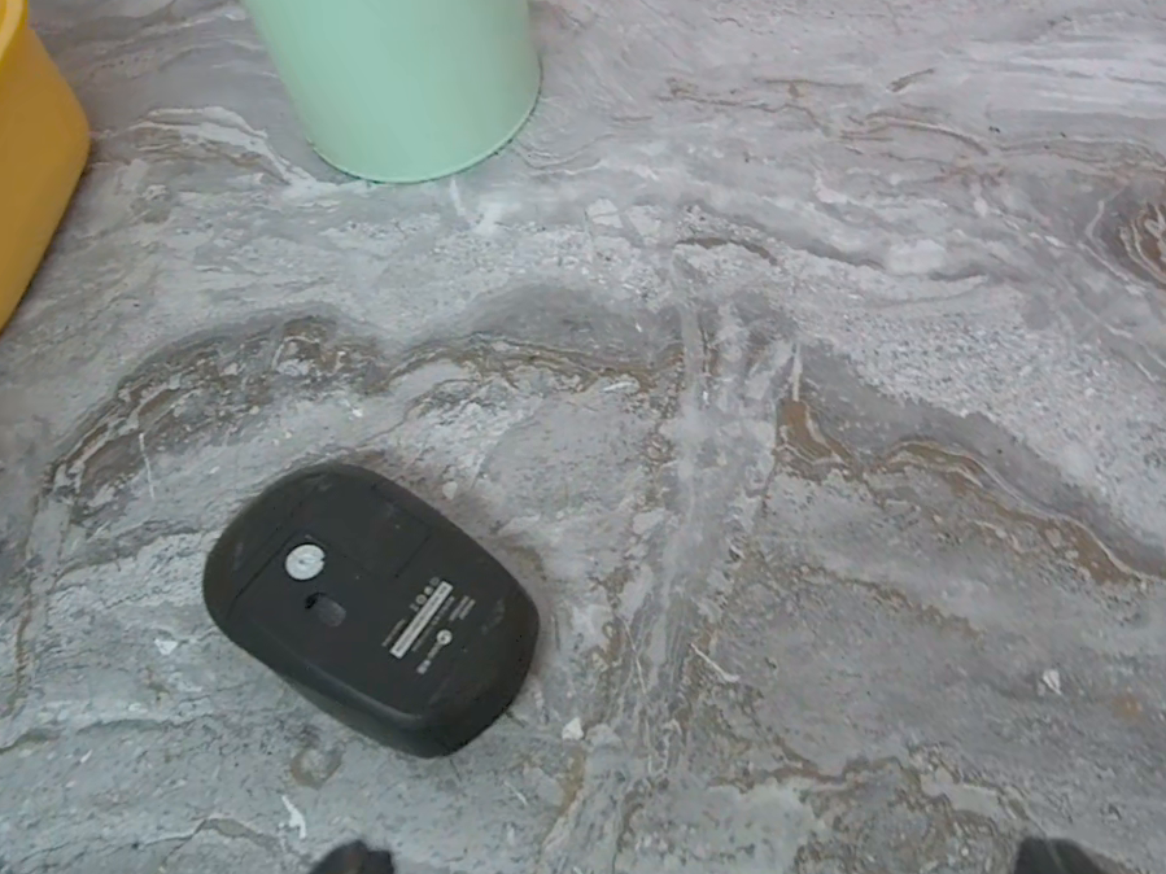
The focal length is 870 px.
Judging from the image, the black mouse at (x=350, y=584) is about 0.10 m long.
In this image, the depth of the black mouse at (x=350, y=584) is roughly 0.25 m.
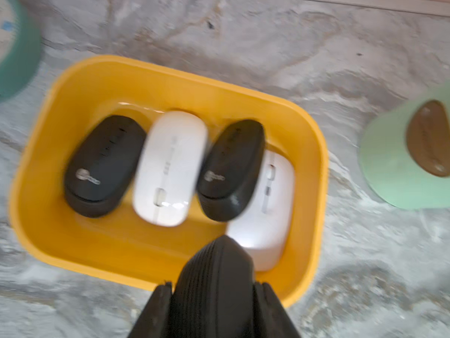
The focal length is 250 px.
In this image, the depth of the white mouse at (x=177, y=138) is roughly 0.24 m.
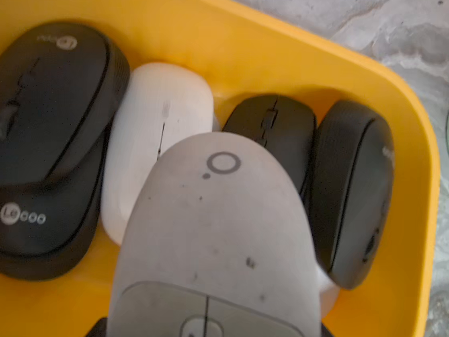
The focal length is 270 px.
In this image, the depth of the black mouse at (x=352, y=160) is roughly 0.14 m.
